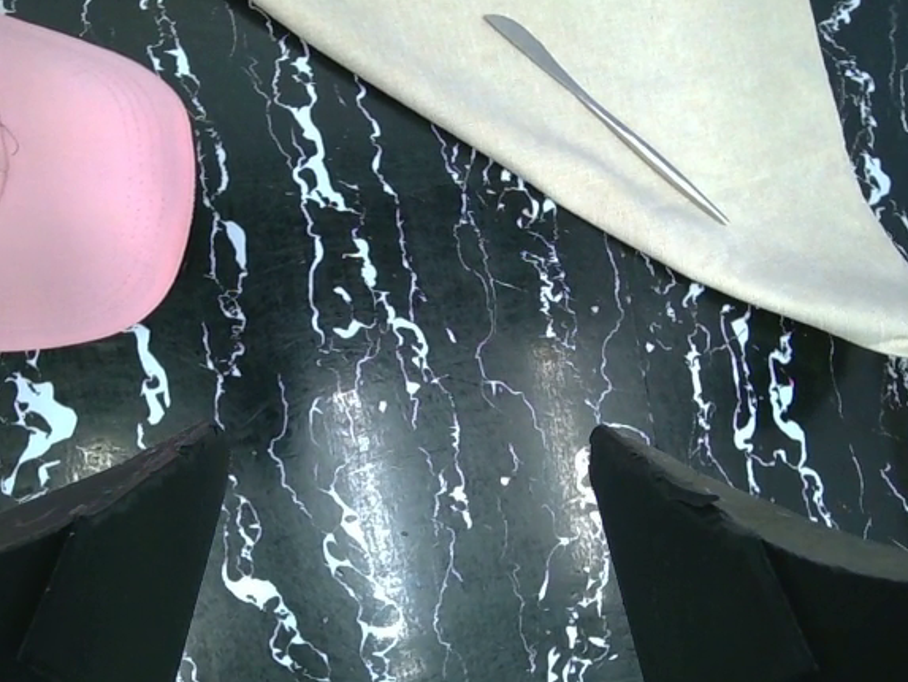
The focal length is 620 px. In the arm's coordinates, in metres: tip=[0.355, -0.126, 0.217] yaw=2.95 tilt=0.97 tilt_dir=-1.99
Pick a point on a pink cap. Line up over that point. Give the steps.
Pink cap: pixel (22, 191)
Where the gripper would land: (299, 411)
Offset right in the image ≈ -0.125 m
Offset up in the image ≈ 0.094 m
Image right, in the arm's axes = (cos(yaw), sin(yaw)) = (cos(2.95), sin(2.95)) = (-0.982, 0.190)
Image up, in the arm's axes = (-sin(yaw), cos(yaw)) = (-0.190, -0.982)
Move = offset right · image right + offset up · image up = -0.125 · (-0.982, 0.190) + 0.094 · (-0.190, -0.982) = (0.105, -0.116) m
Goal = tip + move = (0.355, -0.126) + (0.105, -0.116) = (0.460, -0.242) m
Length of the move = √(0.105² + (-0.116)²) = 0.156 m
Already lined up (within 0.02 m)? 0.156 ≥ 0.02, so no
